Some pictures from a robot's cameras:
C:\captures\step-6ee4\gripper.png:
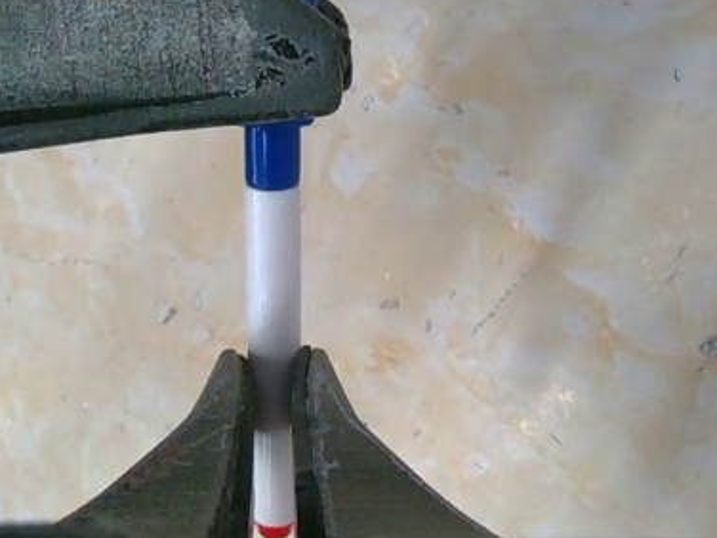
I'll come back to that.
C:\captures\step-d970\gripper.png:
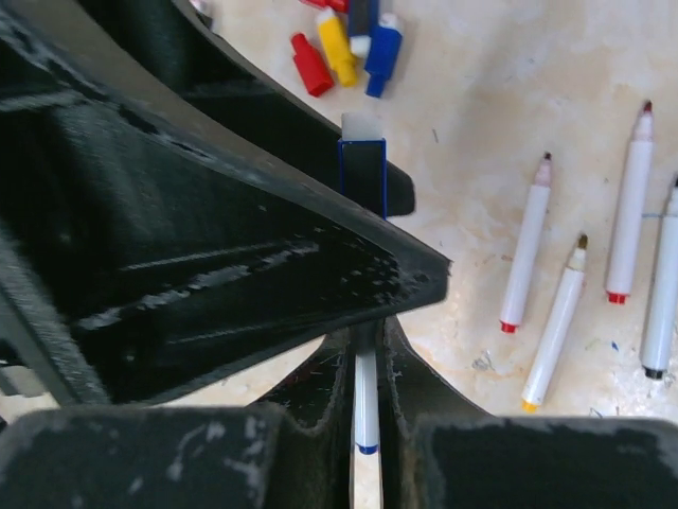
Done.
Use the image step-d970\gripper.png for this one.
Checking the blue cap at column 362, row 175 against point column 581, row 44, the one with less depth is the blue cap at column 362, row 175.
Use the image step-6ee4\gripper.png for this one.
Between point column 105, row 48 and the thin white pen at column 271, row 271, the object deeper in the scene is the thin white pen at column 271, row 271.
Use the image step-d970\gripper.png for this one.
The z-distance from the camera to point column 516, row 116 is 0.212 m.
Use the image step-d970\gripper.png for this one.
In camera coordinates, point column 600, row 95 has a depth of 0.195 m.
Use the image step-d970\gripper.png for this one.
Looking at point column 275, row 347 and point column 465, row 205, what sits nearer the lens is point column 275, row 347.
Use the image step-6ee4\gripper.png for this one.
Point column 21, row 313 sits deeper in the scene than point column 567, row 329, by 0.101 m.
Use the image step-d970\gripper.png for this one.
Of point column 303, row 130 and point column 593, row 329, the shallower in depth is point column 303, row 130.
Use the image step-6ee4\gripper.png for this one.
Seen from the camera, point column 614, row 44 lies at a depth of 0.208 m.
